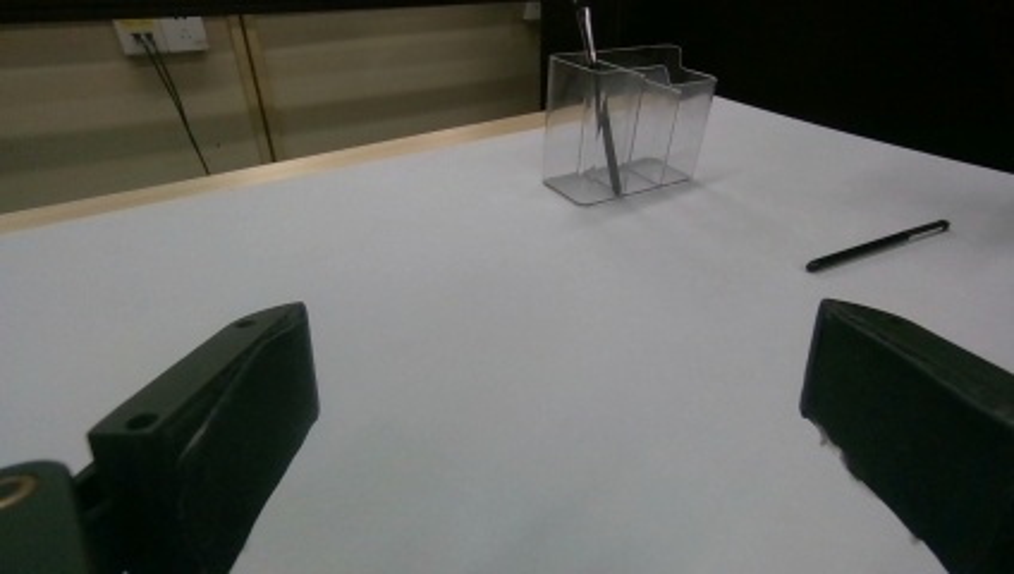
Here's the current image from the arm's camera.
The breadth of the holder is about 13.1 centimetres.
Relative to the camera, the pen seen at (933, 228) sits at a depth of 38.2 centimetres.
